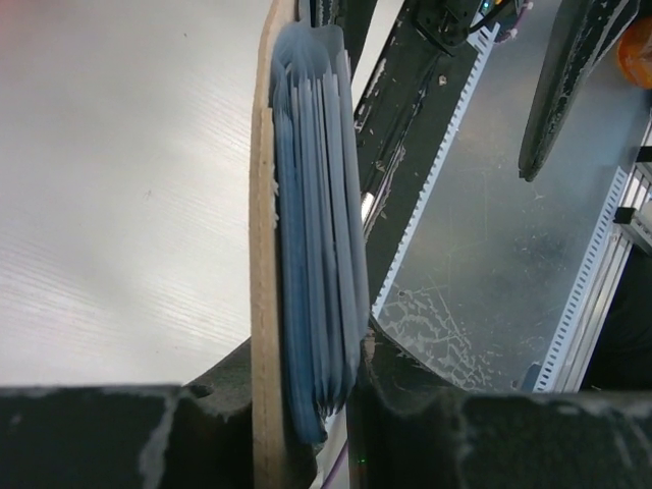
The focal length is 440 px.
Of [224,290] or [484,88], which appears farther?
[484,88]

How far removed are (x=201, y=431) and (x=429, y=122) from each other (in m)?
0.50

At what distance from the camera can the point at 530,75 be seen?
1.877 feet

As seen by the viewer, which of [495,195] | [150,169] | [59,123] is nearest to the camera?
[59,123]

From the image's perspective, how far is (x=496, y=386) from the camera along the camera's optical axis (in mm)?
619

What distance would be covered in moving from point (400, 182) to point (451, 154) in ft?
0.27

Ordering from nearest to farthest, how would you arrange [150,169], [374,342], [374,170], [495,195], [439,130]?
[374,342] → [150,169] → [374,170] → [439,130] → [495,195]

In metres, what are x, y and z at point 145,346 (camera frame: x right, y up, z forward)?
(-0.156, -0.088, 0.378)

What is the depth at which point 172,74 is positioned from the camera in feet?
1.19

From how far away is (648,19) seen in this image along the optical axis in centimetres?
62.1

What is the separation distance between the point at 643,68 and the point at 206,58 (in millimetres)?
634

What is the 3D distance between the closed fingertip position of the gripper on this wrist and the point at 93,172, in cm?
27.4

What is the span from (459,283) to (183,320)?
33.8 centimetres

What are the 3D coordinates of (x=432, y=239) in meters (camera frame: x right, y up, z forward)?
(0.126, 0.005, 0.523)

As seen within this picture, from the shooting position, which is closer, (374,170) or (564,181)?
(374,170)

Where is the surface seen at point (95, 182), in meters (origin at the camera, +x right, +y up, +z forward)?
(-0.181, 0.048, 0.343)

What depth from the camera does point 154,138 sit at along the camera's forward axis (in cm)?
36.0

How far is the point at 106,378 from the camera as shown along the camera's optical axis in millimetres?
366

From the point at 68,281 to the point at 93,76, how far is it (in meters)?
0.16

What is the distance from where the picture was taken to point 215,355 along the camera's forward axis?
41.0cm

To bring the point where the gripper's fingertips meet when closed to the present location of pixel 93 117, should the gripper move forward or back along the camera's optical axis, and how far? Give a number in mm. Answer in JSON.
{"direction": "forward", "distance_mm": 188}

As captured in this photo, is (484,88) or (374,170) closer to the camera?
(374,170)

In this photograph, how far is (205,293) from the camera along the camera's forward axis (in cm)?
39.9

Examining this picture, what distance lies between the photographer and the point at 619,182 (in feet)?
2.33

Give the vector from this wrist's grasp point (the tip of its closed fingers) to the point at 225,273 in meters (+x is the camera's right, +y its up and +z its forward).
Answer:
(-0.091, -0.008, 0.256)

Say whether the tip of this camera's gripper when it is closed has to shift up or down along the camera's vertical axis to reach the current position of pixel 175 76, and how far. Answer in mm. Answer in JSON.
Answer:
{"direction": "up", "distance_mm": 157}

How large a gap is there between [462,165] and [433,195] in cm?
5.7
